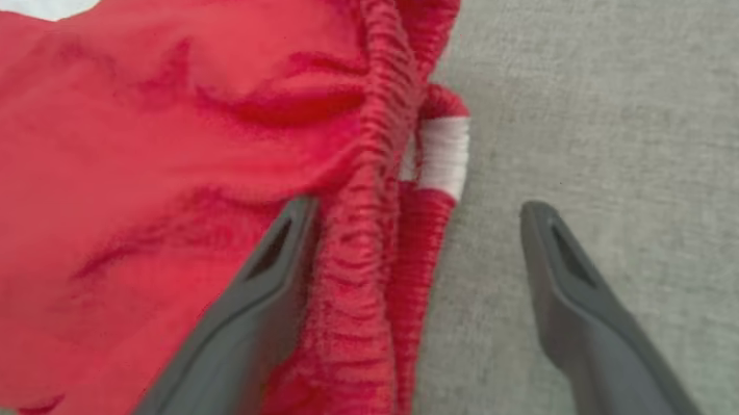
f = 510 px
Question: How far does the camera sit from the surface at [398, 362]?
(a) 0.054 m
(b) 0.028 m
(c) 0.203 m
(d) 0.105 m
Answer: (d) 0.105 m

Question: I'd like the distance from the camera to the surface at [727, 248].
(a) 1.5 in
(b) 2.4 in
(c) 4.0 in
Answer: (c) 4.0 in

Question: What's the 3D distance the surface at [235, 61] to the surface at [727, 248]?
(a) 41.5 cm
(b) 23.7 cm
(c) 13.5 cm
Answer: (c) 13.5 cm

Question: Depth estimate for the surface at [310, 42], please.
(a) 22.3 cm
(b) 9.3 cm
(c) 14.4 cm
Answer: (c) 14.4 cm

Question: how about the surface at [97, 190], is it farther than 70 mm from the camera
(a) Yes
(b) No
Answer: (a) Yes

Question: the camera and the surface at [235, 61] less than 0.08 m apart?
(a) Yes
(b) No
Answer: (b) No

